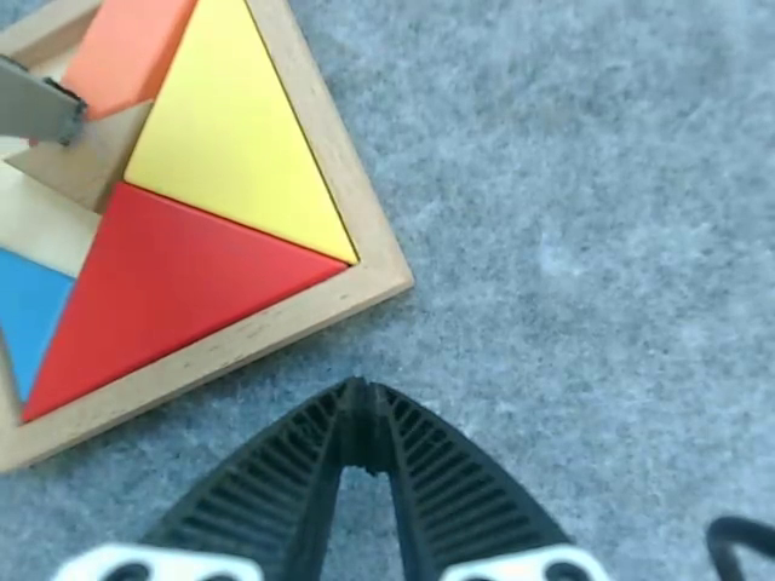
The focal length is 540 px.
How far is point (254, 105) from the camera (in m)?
0.142
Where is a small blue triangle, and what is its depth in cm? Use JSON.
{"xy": [33, 291], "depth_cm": 14.5}
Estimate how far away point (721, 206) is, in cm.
12.9
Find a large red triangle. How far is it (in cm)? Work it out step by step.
Location: (173, 272)
Edge pixels: (114, 194), (186, 344)
Apparent size = sqrt((186 - 114)^2 + (344 - 194)^2) = 166 px
Physical size ≈ 4.5 cm
Depth = focal length * physical size / apparent size = 540 * 4.5 / 166 = 14.6 cm
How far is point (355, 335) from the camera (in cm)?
14.0
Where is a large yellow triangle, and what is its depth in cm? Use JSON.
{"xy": [222, 148], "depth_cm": 14.2}
